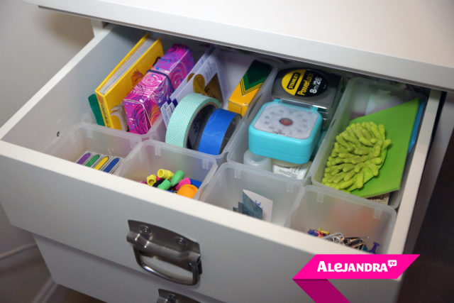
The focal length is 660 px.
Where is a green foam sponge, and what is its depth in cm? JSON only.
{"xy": [356, 156], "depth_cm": 72.8}
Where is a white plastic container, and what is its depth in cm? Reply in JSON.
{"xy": [350, 112], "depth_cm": 78.8}
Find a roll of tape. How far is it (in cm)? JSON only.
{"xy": [189, 120], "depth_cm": 72.5}
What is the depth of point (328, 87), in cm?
75.4
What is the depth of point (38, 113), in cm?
72.0
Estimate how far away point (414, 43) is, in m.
0.62
